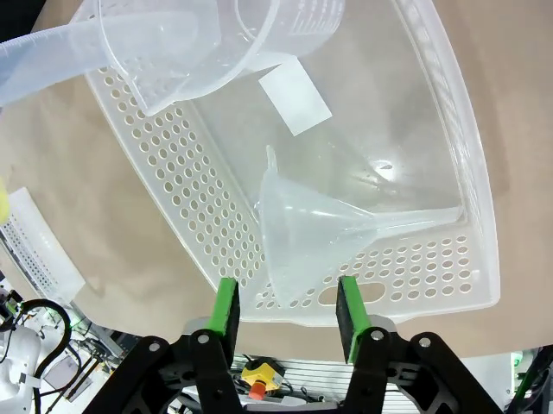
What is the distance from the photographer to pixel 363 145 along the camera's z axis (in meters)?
0.219

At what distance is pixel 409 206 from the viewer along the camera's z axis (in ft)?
0.751

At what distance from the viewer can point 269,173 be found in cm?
26.6

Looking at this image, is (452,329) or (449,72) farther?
(452,329)

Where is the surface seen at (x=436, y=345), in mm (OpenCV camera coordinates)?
(55, 46, 91)

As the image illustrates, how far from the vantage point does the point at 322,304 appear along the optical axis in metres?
0.232

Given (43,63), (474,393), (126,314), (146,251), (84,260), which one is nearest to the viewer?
(474,393)

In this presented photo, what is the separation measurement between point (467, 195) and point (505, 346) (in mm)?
198

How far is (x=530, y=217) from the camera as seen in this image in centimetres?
18.6

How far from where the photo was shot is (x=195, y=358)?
92 mm

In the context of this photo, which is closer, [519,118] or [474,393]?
[474,393]

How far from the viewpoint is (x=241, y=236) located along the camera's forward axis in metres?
0.284

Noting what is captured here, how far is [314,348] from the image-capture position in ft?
1.253

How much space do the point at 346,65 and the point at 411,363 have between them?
183 mm

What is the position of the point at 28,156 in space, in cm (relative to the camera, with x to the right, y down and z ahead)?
(-47.0, -10.4, 45.0)

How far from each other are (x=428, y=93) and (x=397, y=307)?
144 millimetres

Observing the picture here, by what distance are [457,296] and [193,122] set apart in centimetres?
24.4

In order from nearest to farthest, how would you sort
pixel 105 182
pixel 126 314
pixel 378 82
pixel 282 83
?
pixel 378 82, pixel 282 83, pixel 105 182, pixel 126 314

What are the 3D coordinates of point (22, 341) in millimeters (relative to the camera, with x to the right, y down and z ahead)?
(-620, 317, 526)

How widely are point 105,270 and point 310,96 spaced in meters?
0.509

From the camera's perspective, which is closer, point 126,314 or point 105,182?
point 105,182

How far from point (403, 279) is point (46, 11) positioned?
0.498 meters

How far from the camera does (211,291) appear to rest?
15.89 inches
